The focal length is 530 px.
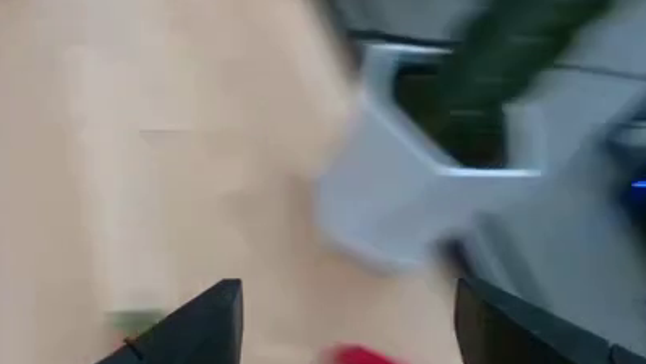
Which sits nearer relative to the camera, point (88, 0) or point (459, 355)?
point (459, 355)

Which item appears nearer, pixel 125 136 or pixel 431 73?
pixel 431 73

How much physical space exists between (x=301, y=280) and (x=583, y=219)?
7.023ft

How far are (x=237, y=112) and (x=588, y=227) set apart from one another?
2104 mm

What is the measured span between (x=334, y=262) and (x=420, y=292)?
0.081 metres

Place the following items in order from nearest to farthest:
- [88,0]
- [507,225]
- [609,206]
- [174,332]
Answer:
1. [174,332]
2. [88,0]
3. [507,225]
4. [609,206]

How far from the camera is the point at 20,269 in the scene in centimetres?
32.0

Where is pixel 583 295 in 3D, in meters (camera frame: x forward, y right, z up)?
(1.937, 0.952, -0.418)

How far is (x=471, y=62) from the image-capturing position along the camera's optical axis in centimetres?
34.1

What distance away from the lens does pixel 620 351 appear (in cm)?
7.2

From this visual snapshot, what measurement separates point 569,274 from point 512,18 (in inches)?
74.87

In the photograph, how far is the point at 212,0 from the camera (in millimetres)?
587

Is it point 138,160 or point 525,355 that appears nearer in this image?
point 525,355

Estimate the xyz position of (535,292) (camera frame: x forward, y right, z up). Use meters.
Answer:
(1.840, 0.737, -0.386)

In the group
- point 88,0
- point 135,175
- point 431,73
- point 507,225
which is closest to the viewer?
point 431,73

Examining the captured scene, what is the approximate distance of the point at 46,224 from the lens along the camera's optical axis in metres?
0.347

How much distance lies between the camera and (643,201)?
2308mm

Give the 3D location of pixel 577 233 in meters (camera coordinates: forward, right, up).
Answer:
(2.159, 1.027, -0.214)

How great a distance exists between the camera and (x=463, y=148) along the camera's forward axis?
1.224ft

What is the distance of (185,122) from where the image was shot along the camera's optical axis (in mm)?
458

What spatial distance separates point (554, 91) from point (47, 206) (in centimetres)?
291.6

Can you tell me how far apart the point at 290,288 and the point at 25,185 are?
8.10 inches

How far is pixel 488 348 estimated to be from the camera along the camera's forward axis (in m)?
0.089
